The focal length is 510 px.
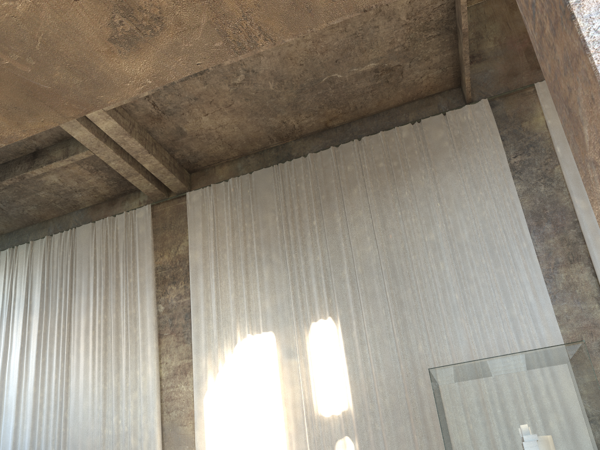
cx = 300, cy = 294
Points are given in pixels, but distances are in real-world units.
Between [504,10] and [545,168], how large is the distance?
14.4ft

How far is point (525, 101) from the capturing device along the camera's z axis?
11.4 metres

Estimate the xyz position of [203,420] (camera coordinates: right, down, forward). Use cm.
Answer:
(-215, 279, 1144)

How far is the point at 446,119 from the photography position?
38.6 ft

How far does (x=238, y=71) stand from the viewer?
426 inches

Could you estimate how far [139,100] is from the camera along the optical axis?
11.2 metres

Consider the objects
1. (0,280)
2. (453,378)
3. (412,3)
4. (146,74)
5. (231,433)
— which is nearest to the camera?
(146,74)

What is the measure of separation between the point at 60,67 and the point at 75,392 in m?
10.9

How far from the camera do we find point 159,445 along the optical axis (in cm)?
1164

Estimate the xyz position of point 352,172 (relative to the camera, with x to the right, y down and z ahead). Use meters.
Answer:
(1.23, -2.87, 12.10)

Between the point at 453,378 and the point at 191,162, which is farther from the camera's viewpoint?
the point at 453,378

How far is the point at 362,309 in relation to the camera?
10.9 meters

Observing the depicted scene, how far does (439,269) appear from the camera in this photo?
10698mm

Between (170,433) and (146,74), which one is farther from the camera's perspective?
(170,433)

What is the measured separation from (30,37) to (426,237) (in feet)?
29.3

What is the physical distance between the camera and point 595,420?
4377cm

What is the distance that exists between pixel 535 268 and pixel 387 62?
5.34m

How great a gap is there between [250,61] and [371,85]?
2827 mm

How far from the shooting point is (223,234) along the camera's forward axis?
1279 centimetres

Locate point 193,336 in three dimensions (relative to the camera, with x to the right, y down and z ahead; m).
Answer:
(-2.51, 0.98, 12.17)

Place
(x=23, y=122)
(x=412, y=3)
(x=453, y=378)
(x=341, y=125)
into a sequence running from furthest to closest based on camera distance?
(x=453, y=378) > (x=341, y=125) > (x=412, y=3) > (x=23, y=122)

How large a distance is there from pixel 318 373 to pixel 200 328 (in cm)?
318

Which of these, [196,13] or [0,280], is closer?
[196,13]
